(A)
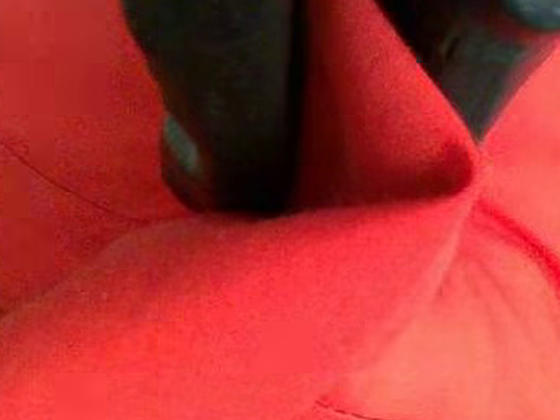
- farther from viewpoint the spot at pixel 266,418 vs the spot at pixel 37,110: the spot at pixel 37,110
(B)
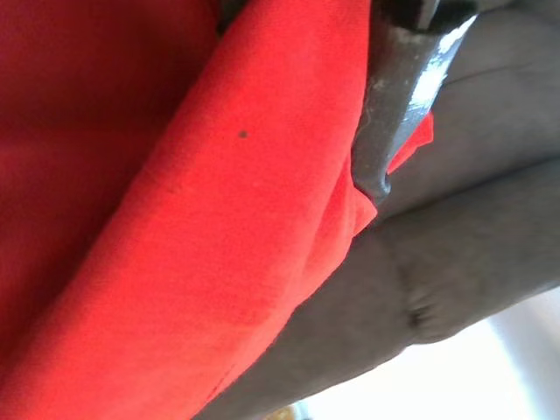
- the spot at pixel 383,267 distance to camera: 57.3 centimetres
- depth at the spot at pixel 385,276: 56.9 centimetres
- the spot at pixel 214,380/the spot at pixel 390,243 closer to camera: the spot at pixel 214,380
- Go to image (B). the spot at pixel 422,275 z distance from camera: 58.3 centimetres
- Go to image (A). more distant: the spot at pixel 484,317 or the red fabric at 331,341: the spot at pixel 484,317
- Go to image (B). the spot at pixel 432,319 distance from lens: 60.1 centimetres
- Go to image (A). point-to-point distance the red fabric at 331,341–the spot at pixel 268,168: 2.1 centimetres
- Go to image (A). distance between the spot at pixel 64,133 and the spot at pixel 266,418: 6.2 centimetres
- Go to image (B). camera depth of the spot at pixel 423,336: 60.9 centimetres
